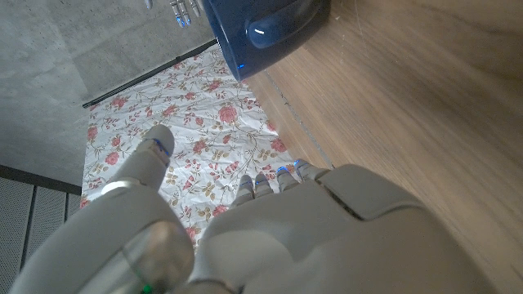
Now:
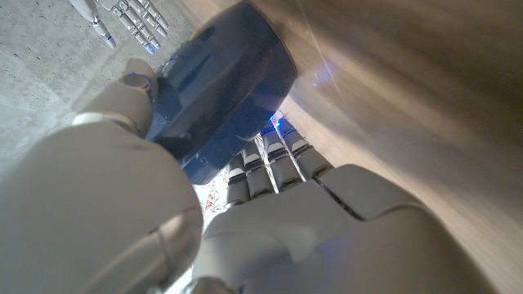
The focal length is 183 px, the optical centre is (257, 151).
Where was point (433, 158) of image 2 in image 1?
[413, 36]
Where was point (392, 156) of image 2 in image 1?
[384, 66]
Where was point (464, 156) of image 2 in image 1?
[432, 15]
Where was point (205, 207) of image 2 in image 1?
[183, 188]
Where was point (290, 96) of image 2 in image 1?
[306, 61]
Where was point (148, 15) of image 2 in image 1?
out of view
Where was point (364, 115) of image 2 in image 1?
[372, 29]
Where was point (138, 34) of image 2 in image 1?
[175, 6]
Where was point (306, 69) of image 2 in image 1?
[336, 5]
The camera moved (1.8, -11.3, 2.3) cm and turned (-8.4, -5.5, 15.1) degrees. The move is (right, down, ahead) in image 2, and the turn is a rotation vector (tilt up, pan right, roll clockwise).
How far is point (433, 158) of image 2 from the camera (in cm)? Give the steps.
Same point in image 1: (413, 36)
Lens distortion: small, but non-square pixels can throw off triangulation
Depth ≈ 7.4 cm
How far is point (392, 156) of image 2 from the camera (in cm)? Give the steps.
Same point in image 1: (384, 66)
Lens distortion: small, but non-square pixels can throw off triangulation
Depth ≈ 10.4 cm
